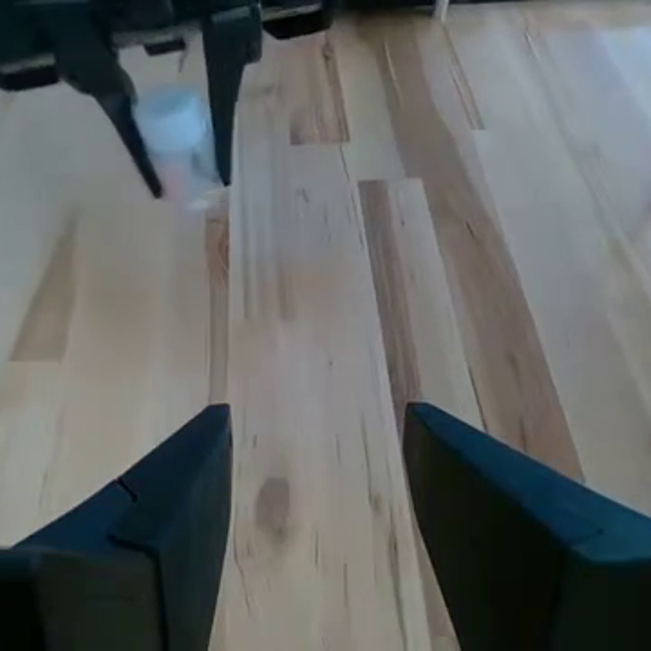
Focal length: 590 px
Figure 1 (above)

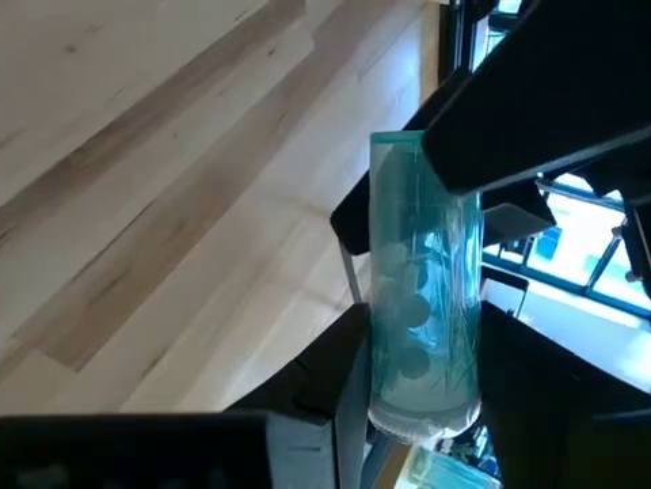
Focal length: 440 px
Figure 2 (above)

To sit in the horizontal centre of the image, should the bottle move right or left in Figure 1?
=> right
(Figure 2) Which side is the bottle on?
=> right
